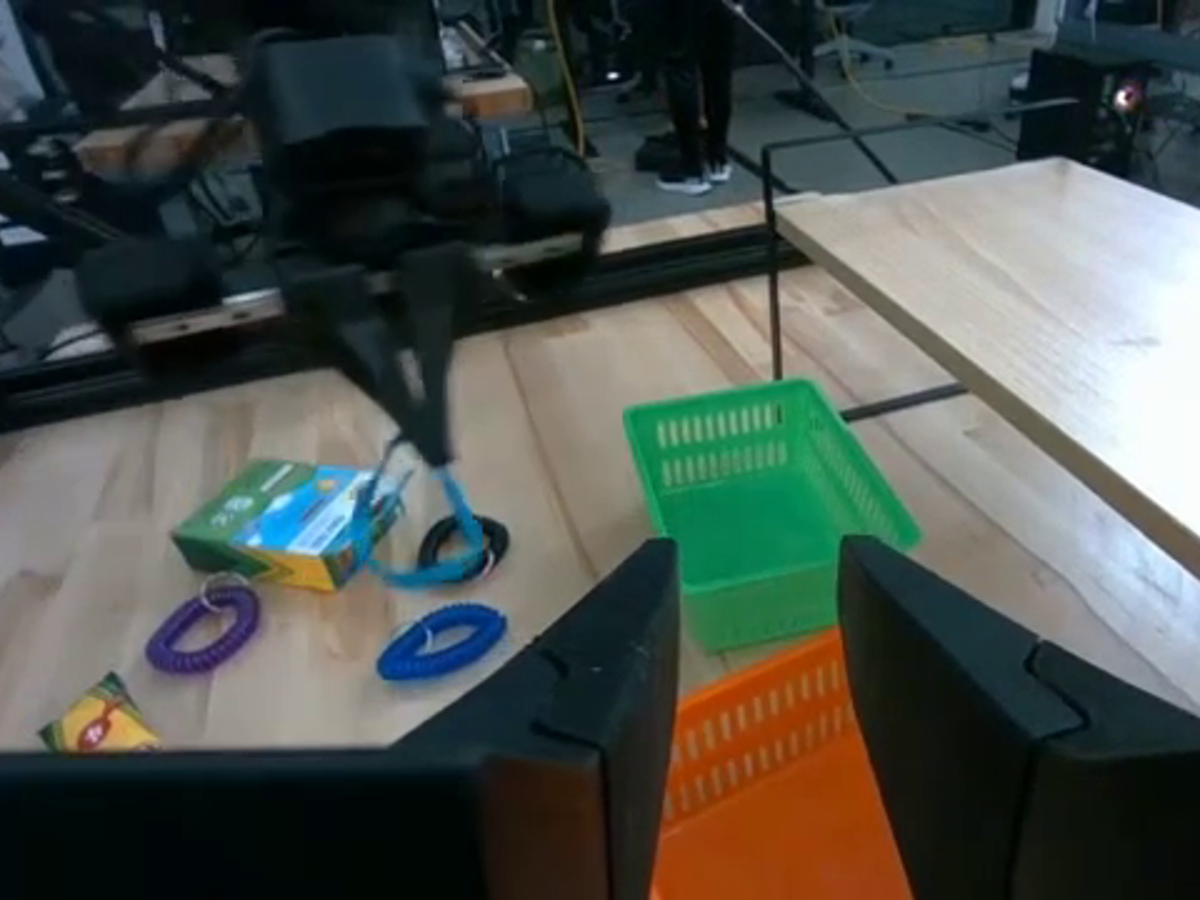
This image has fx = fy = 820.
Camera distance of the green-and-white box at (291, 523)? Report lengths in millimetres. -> 439 millimetres
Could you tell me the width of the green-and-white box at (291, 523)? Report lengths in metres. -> 0.112 metres
